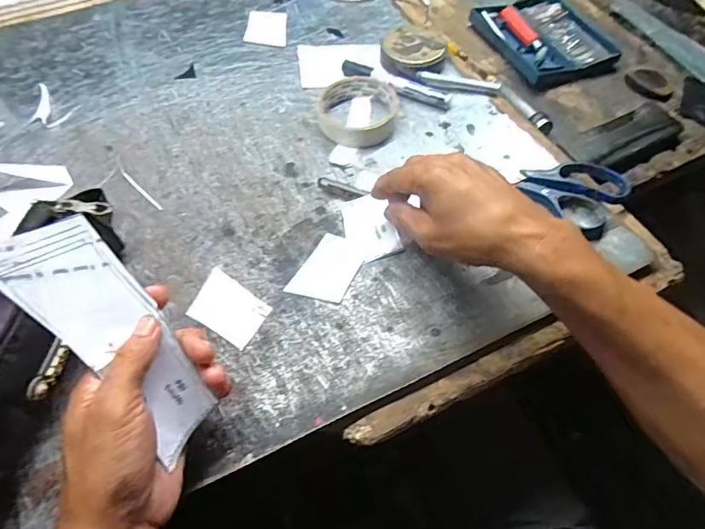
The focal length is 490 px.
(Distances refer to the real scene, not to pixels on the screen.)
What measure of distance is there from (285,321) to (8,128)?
0.381 m

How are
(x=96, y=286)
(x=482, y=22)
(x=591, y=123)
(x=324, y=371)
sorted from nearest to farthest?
(x=96, y=286) → (x=324, y=371) → (x=591, y=123) → (x=482, y=22)

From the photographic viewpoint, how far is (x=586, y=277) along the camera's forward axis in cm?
30.2

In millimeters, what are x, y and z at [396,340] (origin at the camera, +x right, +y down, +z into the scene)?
(35, 59, 382)

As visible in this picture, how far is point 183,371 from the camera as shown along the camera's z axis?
12.37 inches

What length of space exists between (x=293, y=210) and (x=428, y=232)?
15.9 cm

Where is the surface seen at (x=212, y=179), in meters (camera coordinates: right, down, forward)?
(-0.138, -0.084, 0.477)

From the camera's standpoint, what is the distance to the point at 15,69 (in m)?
0.563

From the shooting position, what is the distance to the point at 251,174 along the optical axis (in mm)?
482

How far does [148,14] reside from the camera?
624mm

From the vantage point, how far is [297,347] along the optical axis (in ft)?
1.253

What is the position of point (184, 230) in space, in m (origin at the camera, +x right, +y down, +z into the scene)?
(-0.153, -0.031, 0.444)

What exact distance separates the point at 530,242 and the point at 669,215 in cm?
80.4

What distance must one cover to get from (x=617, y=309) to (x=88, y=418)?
1.027 feet

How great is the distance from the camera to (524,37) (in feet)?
2.043

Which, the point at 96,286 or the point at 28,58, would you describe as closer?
the point at 96,286

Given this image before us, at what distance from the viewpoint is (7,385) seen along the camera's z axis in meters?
0.312

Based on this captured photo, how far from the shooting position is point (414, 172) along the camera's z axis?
352 millimetres

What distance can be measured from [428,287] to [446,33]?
41.9cm

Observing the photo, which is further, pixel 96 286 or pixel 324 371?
pixel 324 371

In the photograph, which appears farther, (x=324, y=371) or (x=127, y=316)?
(x=324, y=371)

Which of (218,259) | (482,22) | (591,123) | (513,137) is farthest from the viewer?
(482,22)

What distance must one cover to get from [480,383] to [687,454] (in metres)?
0.135
